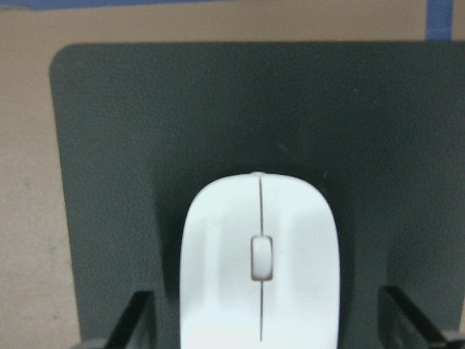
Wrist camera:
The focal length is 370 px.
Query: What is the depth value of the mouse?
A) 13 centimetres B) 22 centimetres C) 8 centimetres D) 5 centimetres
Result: A)
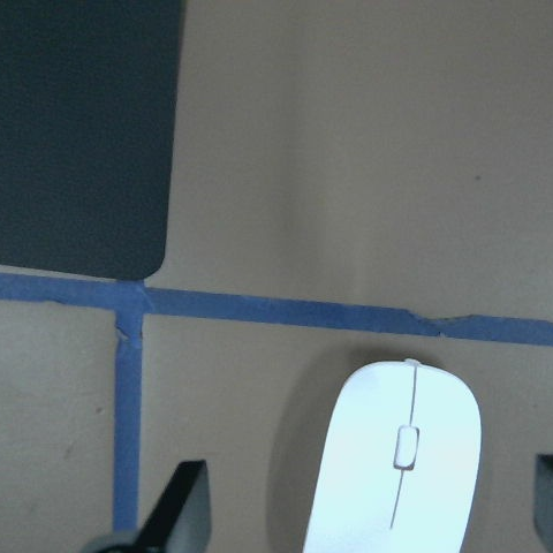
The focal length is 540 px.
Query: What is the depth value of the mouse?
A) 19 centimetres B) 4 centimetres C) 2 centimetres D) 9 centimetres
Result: A)
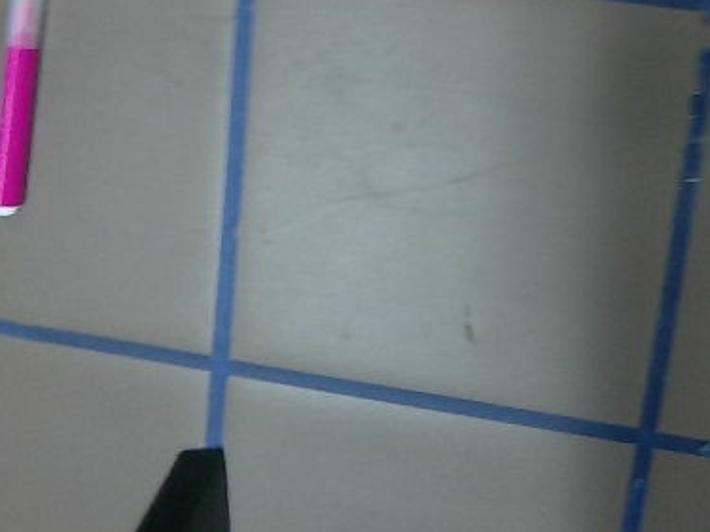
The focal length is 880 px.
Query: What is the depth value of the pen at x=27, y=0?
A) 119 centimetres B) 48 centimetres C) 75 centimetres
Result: B)
